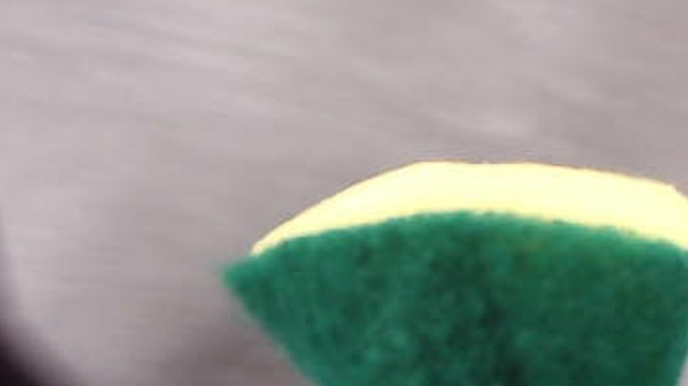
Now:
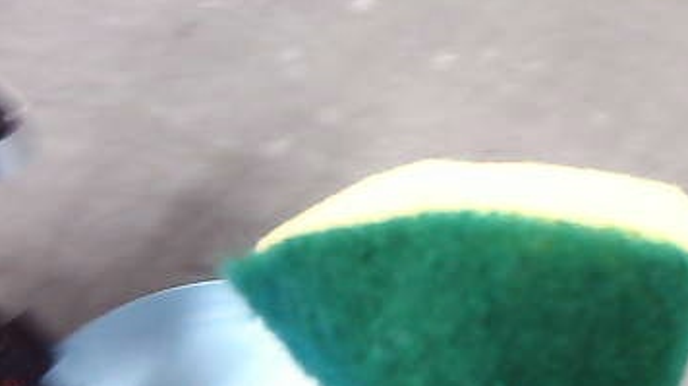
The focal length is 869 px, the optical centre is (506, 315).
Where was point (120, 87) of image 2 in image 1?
[328, 33]
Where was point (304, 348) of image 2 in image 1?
moved
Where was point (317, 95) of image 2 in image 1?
[566, 54]
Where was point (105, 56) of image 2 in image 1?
out of view
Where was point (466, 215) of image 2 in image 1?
moved
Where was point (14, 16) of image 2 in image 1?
out of view
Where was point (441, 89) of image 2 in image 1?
out of view
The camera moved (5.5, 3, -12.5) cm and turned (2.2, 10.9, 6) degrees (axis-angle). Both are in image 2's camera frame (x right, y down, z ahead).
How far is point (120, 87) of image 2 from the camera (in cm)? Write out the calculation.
Match in image 1: (328, 33)
Lens distortion: small
With the camera's turn undone = (328, 33) rotated by (-2.2, -10.9, -6) degrees = (121, 83)
Parallax in y = 83 − 87 = -4 px, too small to triangulate
Depth ≈ 54.7 cm
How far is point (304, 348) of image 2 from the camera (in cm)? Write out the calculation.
Match in image 1: it moved, so can't triangulate
Depth ≈ 10.0 cm
